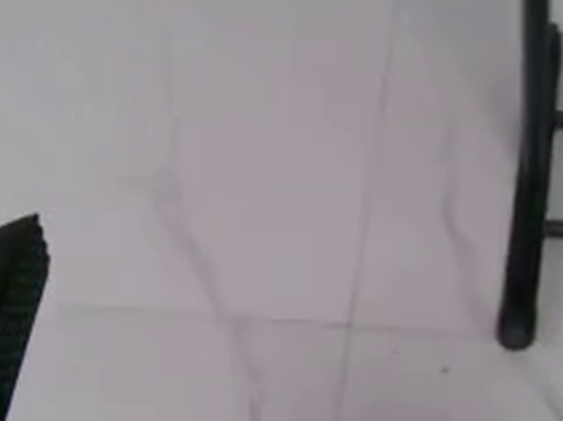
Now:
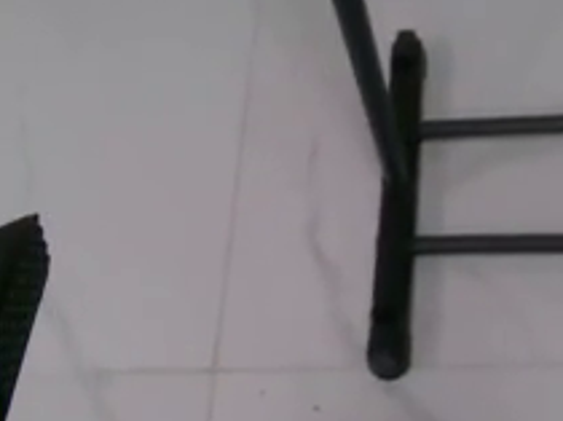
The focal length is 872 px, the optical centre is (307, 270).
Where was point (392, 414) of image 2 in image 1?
[516, 382]
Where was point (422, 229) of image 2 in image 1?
[552, 213]
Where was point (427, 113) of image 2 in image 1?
[562, 105]
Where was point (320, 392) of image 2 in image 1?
[448, 357]
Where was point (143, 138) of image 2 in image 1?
[285, 102]
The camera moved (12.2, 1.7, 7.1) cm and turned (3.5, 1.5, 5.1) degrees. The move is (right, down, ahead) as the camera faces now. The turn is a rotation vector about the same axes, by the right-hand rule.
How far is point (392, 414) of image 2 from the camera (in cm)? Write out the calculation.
Match in image 1: (516, 382)
Lens distortion: small
Without the rotation = (516, 382) rotated by (-3.5, -1.5, -5.1) degrees = (505, 418)
Shift in x = 505 - 392 = 113 px
Pixels from centre = 505 - 307 = 198 px
Depth = (focal length * move right - pixels from centre * move ahead) / shift = (872 * 12.2 - 198 * 7.1) / 113 = (10638.4 - 1405.8) / 113 = 9232.6 / 113 = 81.7 cm
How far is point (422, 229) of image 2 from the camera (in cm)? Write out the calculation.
Match in image 1: (552, 213)
Lens distortion: small
Without the rotation = (552, 213) rotated by (-3.5, -1.5, -5.1) degrees = (523, 246)
Shift in x = 523 - 422 = 101 px
Pixels from centre = 523 - 307 = 216 px
Depth = (focal length * move right - pixels from centre * move ahead) / shift = (872 * 12.2 - 216 * 7.1) / 101 = (10638.4 - 1533.6) / 101 = 9104.8 / 101 = 90.1 cm
